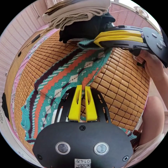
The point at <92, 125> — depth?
approximately 1.8 inches
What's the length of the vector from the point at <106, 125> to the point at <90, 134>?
approximately 0.7 inches
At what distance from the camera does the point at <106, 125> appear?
approximately 1.8 inches
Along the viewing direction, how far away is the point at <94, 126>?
approximately 1.8 inches
